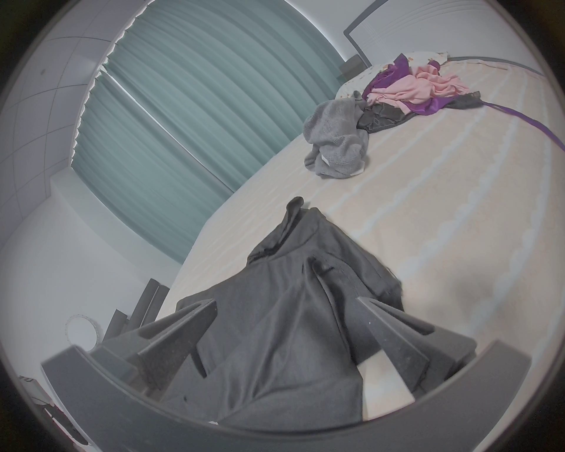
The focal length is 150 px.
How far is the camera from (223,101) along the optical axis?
1.073m

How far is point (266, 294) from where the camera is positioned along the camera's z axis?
0.217 m

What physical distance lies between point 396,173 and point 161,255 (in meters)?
2.816

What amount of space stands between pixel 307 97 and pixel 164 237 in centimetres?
246.8

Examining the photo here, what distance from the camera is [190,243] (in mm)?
1984

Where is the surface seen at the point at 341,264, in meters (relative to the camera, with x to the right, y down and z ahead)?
(0.067, 0.043, 0.163)

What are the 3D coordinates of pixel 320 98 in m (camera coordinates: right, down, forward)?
(0.349, -1.161, 1.113)

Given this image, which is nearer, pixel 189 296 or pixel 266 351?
pixel 266 351

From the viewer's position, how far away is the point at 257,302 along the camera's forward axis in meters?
0.219

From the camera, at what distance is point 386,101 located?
0.263m

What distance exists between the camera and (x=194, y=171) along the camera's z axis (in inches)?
56.01

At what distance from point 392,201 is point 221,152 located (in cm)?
154.9

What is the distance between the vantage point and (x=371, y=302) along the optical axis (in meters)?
0.078

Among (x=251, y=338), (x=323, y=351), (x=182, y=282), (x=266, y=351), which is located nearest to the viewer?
(x=323, y=351)

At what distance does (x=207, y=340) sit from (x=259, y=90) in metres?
1.622

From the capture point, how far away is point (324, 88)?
3.470ft

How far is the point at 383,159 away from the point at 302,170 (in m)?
0.263

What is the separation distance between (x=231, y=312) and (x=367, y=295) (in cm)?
22.5

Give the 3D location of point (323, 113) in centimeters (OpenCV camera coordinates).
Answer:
(9.3, -25.2, 28.5)

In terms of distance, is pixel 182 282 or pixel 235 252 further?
pixel 182 282

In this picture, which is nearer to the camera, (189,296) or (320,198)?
(320,198)

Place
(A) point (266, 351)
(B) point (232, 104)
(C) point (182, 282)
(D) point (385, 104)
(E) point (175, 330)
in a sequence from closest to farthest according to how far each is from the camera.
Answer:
(E) point (175, 330), (A) point (266, 351), (D) point (385, 104), (C) point (182, 282), (B) point (232, 104)

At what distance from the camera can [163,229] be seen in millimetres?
1800
